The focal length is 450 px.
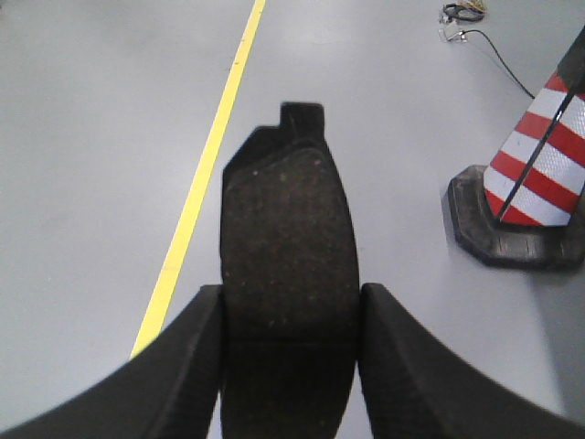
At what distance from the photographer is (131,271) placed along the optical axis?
1.287m

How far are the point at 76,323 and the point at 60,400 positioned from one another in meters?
0.196

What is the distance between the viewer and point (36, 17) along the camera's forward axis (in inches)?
94.23

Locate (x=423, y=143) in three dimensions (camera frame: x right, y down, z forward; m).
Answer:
(0.490, -0.230, 1.675)

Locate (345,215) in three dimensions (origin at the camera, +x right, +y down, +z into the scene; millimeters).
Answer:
(15, 3, 126)

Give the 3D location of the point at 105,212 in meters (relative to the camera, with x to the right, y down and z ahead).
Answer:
(-0.592, 0.024, 1.443)

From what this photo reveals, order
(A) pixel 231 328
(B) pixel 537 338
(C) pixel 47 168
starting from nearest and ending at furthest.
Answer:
(A) pixel 231 328 < (B) pixel 537 338 < (C) pixel 47 168

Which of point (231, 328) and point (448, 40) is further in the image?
point (448, 40)

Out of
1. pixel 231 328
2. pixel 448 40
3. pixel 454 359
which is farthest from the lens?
pixel 448 40

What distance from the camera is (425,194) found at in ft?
4.918

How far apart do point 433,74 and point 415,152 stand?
1.785ft

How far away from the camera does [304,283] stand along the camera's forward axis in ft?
0.394

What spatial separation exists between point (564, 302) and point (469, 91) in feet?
3.303

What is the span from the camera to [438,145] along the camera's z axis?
166.6 centimetres

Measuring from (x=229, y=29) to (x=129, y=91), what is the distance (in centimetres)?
66.2

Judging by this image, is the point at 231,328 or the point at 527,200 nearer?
the point at 231,328

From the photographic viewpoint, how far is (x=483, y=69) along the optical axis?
2010 mm

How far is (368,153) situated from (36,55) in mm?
1640

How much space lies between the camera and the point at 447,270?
129.4cm

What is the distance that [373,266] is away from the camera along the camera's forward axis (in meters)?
1.305

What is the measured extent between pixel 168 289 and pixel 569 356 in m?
1.044

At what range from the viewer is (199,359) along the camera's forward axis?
9.1cm

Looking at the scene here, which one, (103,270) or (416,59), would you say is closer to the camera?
(103,270)
